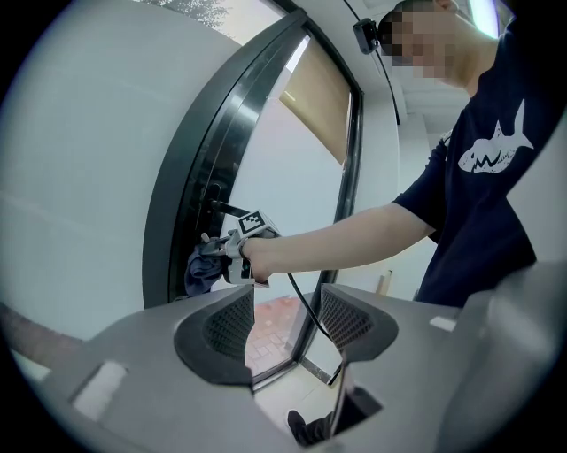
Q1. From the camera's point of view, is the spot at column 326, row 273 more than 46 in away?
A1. No

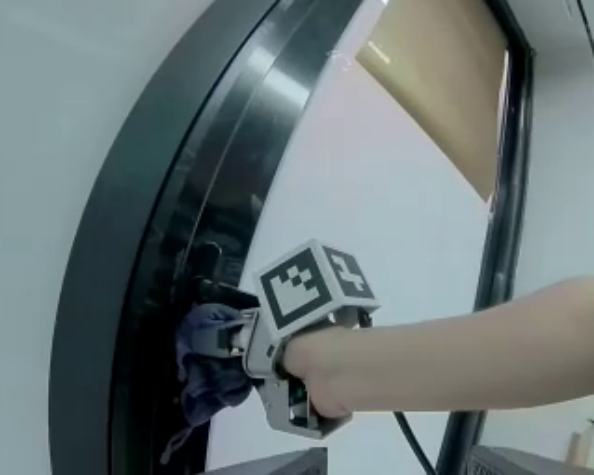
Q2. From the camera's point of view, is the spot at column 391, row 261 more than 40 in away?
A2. No

